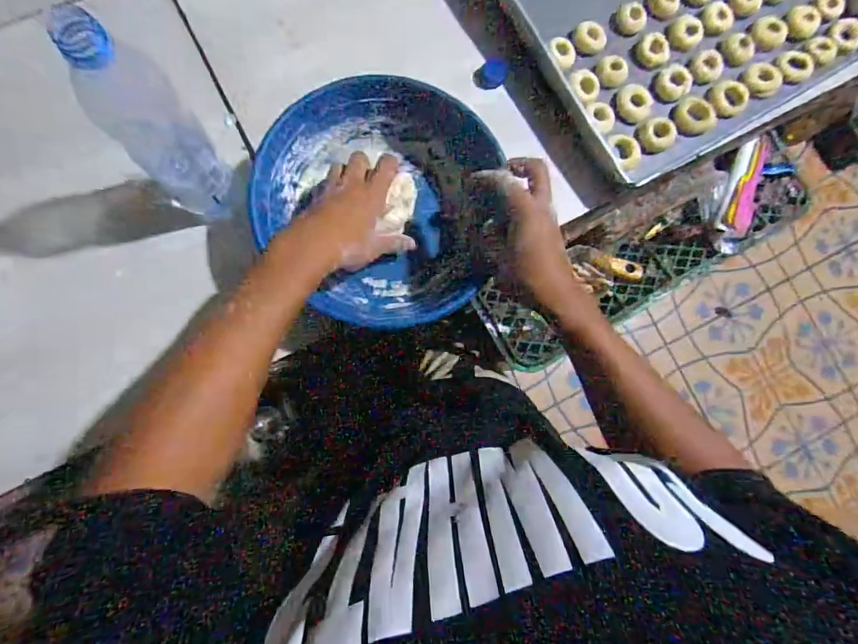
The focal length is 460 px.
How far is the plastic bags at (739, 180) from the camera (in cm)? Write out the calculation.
Edges: (759, 136), (729, 238)
Actual size ≈ 17.3 cm
Size in pixels = √((759 − 729)² + (238 − 136)²) = 106 px
Depth = focal length × actual size ÷ size in pixels = 460 × 17.3 ÷ 106 = 75.1 cm
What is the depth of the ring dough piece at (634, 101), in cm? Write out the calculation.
Edges: (634, 83), (634, 124)
Actual size ≈ 5.2 cm
Size in pixels = 124 − 83 = 41 px
Depth = focal length × actual size ÷ size in pixels = 460 × 5.2 ÷ 41 = 58.3 cm
